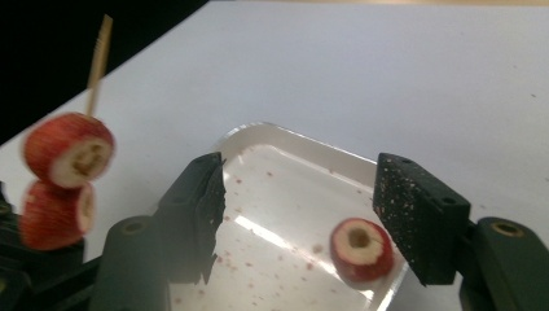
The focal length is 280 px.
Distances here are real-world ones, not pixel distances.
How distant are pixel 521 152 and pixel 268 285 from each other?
162 mm

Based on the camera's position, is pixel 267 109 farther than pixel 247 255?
Yes

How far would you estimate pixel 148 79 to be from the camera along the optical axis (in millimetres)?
382

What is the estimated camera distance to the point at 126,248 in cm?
5.9

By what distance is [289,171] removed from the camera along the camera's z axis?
7.83 inches

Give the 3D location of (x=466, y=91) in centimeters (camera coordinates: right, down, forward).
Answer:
(14.0, -4.6, 20.3)

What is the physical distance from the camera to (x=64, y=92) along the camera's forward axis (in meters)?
0.755

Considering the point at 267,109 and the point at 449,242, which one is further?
the point at 267,109

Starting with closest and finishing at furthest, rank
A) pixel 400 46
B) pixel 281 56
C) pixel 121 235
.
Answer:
1. pixel 121 235
2. pixel 400 46
3. pixel 281 56

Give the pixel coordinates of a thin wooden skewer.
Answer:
(99, 61)

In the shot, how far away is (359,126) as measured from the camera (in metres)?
0.212

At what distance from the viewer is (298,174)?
0.195m

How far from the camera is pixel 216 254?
173 mm

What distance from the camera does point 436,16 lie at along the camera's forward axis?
0.910 feet

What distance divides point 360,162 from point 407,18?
0.681 feet

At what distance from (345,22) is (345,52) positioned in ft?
0.208

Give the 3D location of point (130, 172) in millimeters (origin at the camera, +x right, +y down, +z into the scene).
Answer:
(-132, 16, 257)

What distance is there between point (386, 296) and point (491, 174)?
0.321 feet
